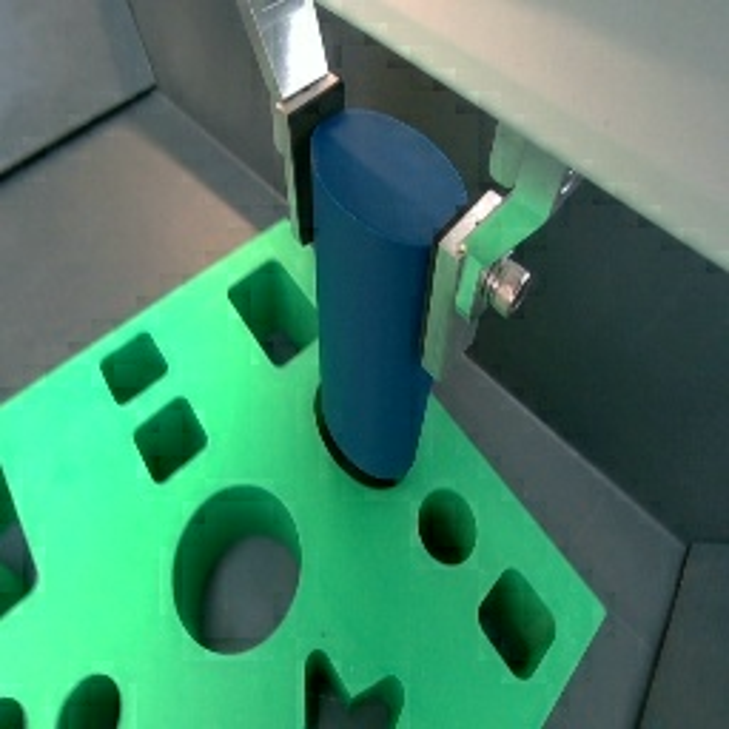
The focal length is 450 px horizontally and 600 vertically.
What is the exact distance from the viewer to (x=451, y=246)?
0.114 m

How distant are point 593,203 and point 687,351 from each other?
0.238 feet

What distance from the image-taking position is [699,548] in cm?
24.3

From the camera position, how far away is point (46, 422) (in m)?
0.207

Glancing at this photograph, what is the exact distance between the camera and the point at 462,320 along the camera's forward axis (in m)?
0.129

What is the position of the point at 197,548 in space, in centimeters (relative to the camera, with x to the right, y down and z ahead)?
(-7.4, 6.4, 20.7)

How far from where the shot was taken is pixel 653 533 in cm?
25.4

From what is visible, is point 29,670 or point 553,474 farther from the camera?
point 553,474

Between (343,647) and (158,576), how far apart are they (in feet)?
0.258

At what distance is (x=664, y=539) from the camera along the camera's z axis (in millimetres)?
253

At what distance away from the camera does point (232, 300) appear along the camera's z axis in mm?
257

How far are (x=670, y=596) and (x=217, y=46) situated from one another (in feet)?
1.348

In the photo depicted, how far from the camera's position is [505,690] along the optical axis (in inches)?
6.73

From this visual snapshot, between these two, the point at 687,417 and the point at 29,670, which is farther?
the point at 687,417

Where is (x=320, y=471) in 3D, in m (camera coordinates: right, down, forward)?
(-0.017, 0.037, 0.206)

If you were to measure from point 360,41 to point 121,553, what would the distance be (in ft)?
0.826

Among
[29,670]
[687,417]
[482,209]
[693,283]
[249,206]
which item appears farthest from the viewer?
[249,206]

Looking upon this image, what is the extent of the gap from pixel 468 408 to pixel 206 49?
294 millimetres

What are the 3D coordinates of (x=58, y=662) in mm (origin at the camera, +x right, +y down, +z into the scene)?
(-112, 84, 165)

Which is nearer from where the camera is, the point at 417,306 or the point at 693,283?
the point at 417,306

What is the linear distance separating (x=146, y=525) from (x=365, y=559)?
0.095m

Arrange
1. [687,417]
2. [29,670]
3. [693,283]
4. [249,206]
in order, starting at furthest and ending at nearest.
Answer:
[249,206] > [687,417] > [693,283] > [29,670]

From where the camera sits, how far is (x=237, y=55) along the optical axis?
0.335 meters
